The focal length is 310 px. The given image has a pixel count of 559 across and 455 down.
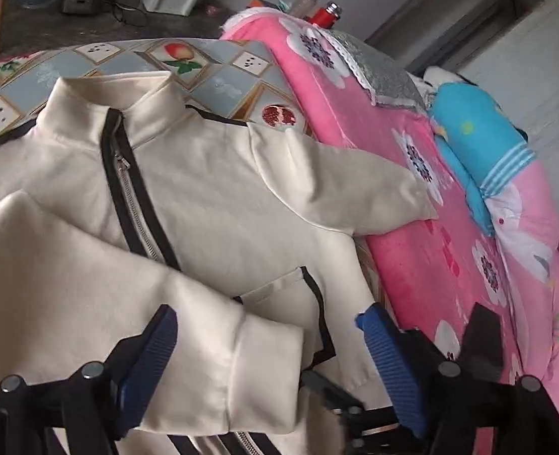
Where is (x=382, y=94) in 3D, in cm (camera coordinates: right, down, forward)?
(30.6, -39.1, 81.5)

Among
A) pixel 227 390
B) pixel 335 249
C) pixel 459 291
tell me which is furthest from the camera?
pixel 459 291

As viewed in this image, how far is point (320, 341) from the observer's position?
34.8 centimetres

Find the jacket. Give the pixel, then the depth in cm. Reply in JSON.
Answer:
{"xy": [219, 191], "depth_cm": 36.3}

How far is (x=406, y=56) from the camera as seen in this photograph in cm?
277.8

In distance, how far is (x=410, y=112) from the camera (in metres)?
1.025

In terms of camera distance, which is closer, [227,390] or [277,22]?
[227,390]

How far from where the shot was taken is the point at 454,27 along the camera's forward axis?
2.235 m

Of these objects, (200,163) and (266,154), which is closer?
(200,163)

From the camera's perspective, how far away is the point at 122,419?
6.5 centimetres

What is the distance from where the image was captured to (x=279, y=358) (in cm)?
28.8

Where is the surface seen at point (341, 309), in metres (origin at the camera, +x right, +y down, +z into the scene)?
(0.079, 0.103, 0.373)

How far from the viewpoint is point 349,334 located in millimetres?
370

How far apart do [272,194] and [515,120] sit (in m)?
2.739

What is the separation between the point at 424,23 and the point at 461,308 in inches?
126.30

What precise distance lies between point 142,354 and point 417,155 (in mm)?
931

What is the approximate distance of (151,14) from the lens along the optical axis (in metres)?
1.354

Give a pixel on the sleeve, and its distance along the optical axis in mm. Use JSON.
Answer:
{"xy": [94, 313], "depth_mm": 224}

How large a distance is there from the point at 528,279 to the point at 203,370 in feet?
3.302
